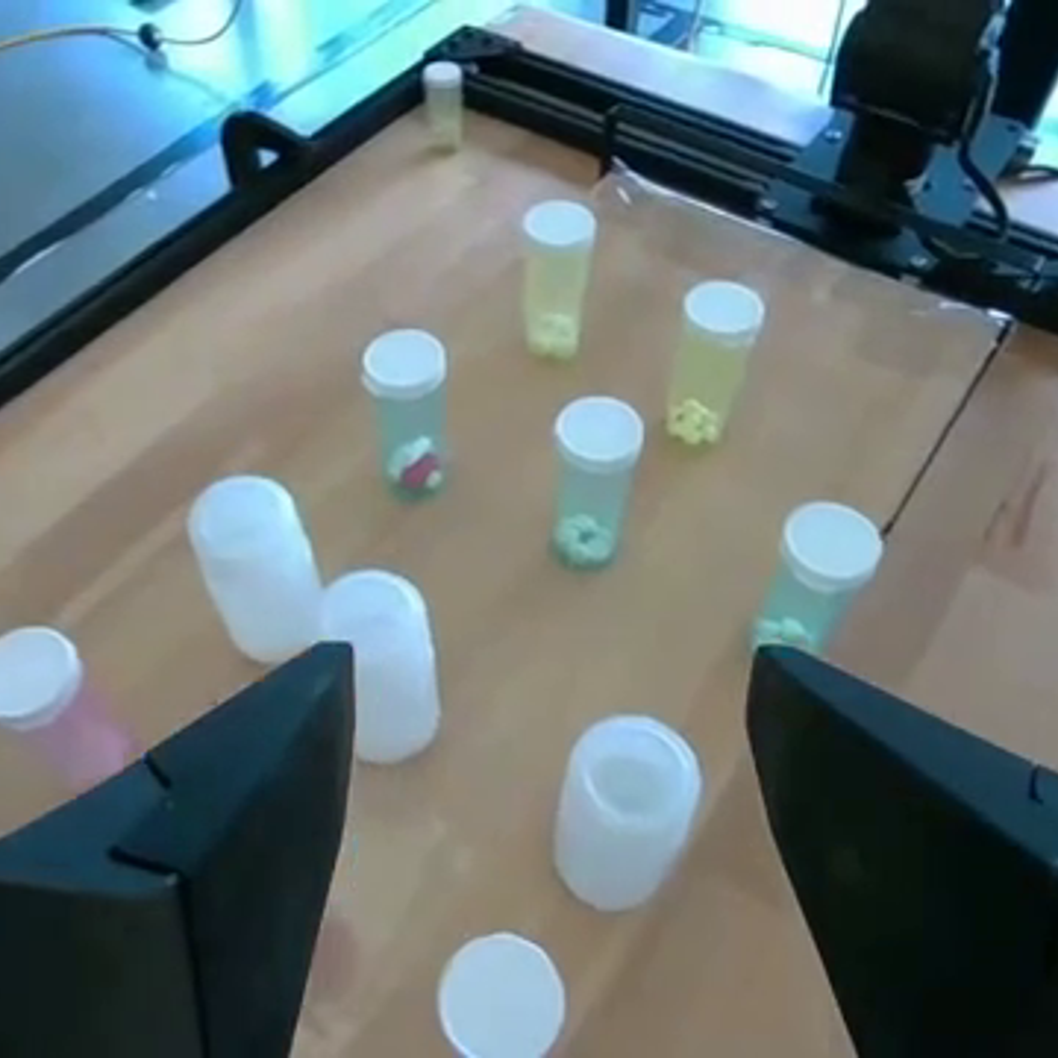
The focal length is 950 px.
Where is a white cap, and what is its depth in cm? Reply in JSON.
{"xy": [501, 985], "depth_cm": 19.9}
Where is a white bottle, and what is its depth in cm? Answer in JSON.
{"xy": [254, 548], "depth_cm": 26.9}
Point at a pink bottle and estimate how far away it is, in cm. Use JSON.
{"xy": [30, 692], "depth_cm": 24.1}
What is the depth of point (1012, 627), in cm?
48.2
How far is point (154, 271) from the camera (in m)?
0.64
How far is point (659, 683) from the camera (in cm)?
30.6
